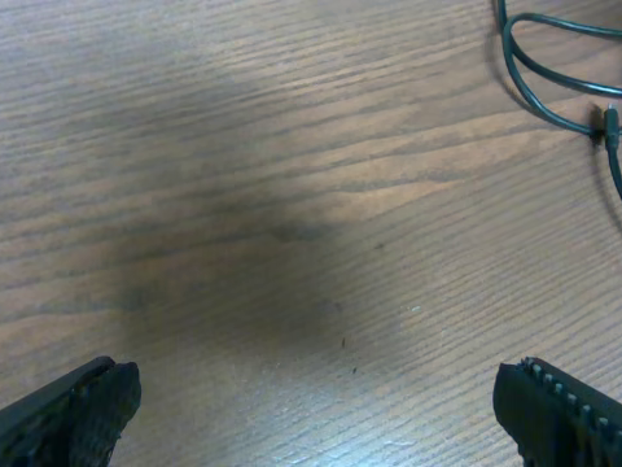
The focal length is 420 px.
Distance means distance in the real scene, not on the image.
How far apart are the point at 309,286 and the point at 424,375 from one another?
0.228 ft

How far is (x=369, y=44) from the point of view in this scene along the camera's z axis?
0.260 m

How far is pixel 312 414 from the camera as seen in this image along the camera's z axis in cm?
18.9

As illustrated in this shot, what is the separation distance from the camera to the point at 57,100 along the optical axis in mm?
227

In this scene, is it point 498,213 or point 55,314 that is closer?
point 55,314

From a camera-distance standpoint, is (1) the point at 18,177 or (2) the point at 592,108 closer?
(1) the point at 18,177

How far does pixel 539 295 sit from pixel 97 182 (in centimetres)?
23.5

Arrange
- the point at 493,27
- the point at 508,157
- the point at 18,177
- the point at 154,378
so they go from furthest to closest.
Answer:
1. the point at 493,27
2. the point at 508,157
3. the point at 18,177
4. the point at 154,378

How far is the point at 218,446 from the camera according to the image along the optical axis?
0.594ft

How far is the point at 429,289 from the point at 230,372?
105 mm

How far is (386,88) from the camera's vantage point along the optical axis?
0.822 ft

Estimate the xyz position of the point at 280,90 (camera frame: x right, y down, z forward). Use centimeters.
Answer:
(-1.7, -8.2, 24.3)

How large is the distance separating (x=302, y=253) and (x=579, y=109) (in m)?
0.201

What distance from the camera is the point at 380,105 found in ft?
0.808

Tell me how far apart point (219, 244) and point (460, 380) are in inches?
5.29

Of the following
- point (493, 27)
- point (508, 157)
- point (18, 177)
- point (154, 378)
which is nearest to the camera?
point (154, 378)

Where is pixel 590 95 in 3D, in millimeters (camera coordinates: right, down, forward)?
(180, -89, 265)

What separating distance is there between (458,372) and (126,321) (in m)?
0.158

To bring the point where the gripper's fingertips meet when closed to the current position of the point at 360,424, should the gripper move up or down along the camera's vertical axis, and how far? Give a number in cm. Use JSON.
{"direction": "down", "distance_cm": 5.3}

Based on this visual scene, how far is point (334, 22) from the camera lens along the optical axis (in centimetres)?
26.3

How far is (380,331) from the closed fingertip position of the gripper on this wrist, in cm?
11.4

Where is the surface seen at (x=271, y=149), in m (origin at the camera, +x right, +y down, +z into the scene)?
(-0.021, -0.045, 0.230)

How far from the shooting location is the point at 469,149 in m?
0.243

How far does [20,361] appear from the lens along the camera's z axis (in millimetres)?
185

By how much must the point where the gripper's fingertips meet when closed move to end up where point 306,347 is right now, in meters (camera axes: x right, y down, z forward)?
(-0.003, 0.019, 0.103)

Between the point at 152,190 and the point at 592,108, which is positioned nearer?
the point at 152,190

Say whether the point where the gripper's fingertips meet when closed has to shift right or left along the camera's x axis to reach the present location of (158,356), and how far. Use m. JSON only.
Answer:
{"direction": "left", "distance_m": 0.070}
